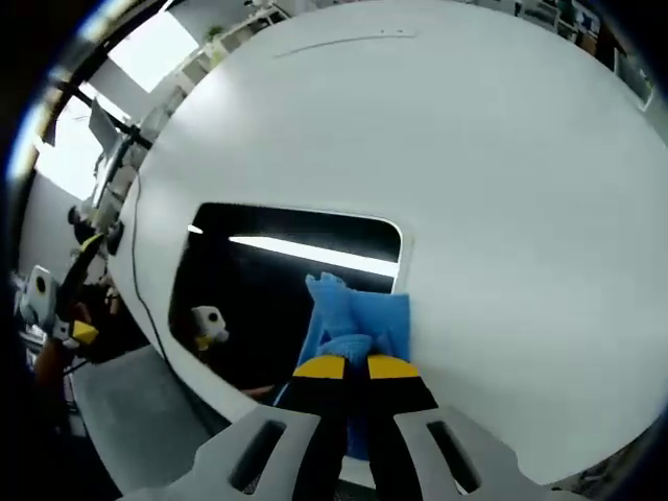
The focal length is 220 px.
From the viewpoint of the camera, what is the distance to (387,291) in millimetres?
132

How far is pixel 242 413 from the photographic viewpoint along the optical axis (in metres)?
0.139

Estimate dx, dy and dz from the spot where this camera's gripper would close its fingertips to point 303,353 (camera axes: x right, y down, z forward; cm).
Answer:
(-3.8, 0.8, 0.3)

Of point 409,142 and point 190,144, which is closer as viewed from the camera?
point 409,142

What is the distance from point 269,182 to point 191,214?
4.76 inches

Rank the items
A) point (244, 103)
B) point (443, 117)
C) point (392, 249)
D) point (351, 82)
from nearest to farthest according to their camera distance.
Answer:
point (392, 249), point (443, 117), point (351, 82), point (244, 103)

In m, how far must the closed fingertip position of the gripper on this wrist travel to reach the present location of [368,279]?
0.041

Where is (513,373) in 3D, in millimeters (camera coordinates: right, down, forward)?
(112, 78, 98)

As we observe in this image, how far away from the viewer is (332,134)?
184mm

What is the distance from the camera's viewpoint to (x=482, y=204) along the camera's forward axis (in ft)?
0.433

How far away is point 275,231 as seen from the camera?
0.547 feet

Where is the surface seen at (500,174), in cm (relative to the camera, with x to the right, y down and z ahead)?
(12.3, -6.3, 13.3)

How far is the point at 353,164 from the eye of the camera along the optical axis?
0.550 ft

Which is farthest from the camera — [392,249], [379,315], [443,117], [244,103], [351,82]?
[244,103]

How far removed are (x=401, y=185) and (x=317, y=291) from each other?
0.096 metres

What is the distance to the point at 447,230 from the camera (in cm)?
13.5

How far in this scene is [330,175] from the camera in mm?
170

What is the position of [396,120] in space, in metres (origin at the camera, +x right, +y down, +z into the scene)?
(0.047, -0.123, 0.170)

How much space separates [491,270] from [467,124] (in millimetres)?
133

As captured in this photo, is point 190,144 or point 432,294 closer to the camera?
point 432,294

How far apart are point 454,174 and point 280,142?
17.0 centimetres

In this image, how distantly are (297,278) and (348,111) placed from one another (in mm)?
170

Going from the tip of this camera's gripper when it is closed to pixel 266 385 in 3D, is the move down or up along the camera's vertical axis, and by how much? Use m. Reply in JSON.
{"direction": "down", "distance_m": 0.043}

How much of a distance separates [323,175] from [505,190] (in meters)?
0.147

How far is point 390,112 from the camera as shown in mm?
175

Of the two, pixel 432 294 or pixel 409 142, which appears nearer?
pixel 432 294

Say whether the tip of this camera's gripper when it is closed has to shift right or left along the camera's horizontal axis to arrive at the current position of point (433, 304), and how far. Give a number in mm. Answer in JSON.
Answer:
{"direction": "right", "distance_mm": 44}
